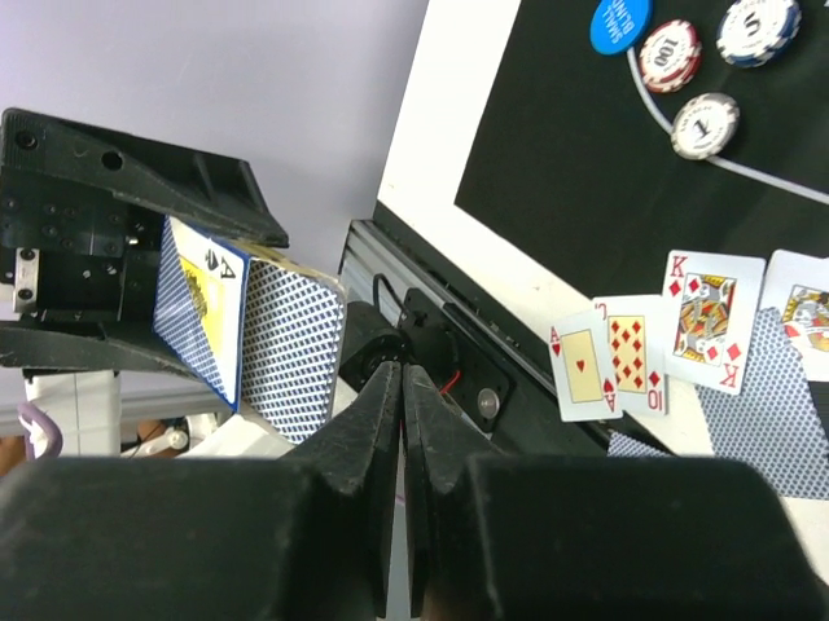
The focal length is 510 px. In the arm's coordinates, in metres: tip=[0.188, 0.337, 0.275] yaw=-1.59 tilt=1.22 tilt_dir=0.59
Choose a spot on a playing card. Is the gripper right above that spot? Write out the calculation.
Playing card: pixel (709, 290)
Spot straight below the gripper: (796, 345)
Gap right in the picture ~ -0.050 m
Gap up in the picture ~ 0.034 m
Picture right, in the arm's axes = (cos(yaw), sin(yaw)) = (cos(-1.59), sin(-1.59)) = (-0.019, -1.000)
Picture up, in the arm's axes = (-sin(yaw), cos(yaw)) = (1.000, -0.019)
Move = gap right * picture right + gap up * picture up = -0.050 * (-0.019, -1.000) + 0.034 * (1.000, -0.019) = (0.035, 0.049) m
Goal = tip + move = (0.188, 0.337) + (0.035, 0.049) = (0.223, 0.386) m
Length of the move = sqrt(0.035**2 + 0.049**2) = 0.060 m
Lined up (within 0.02 m)? 0.060 >= 0.02, so no
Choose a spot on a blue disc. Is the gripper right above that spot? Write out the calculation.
Blue disc: pixel (619, 20)
Spot straight below the gripper: (796, 345)
Gap right in the picture ~ -0.110 m
Gap up in the picture ~ 0.243 m
Picture right, in the arm's axes = (cos(yaw), sin(yaw)) = (cos(-1.59), sin(-1.59)) = (-0.019, -1.000)
Picture up, in the arm's axes = (-sin(yaw), cos(yaw)) = (1.000, -0.019)
Move = gap right * picture right + gap up * picture up = -0.110 * (-0.019, -1.000) + 0.243 * (1.000, -0.019) = (0.245, 0.105) m
Goal = tip + move = (0.188, 0.337) + (0.245, 0.105) = (0.433, 0.442) m
Length of the move = sqrt(0.245**2 + 0.105**2) = 0.267 m
Lined up (within 0.02 m)? 0.267 >= 0.02, so no
